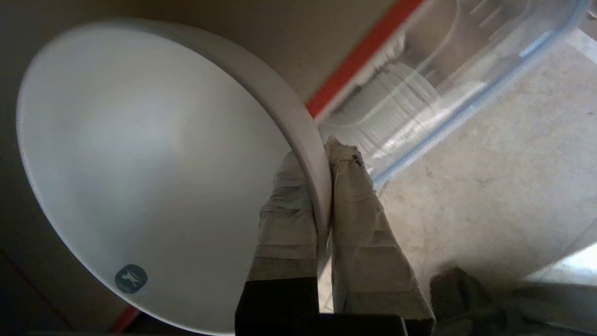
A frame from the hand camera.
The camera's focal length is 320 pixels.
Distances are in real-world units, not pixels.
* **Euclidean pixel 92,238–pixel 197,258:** 5.2 cm
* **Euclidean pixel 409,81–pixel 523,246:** 48.2 cm
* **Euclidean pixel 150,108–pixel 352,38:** 10.2 cm
